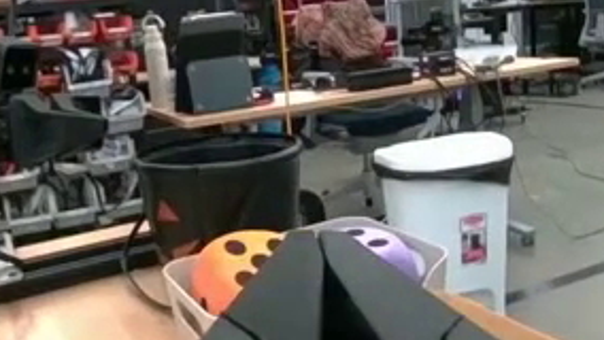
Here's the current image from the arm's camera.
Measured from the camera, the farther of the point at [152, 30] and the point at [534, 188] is the point at [534, 188].
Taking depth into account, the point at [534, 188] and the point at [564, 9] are 2.6 m apart.
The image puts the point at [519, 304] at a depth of 2.5 m.
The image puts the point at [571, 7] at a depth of 5.8 m.
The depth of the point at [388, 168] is 2.2 m.
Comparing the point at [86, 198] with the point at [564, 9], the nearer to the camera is the point at [86, 198].
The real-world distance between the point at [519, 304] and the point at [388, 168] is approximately 0.7 m.
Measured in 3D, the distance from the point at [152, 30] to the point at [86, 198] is 0.7 m.
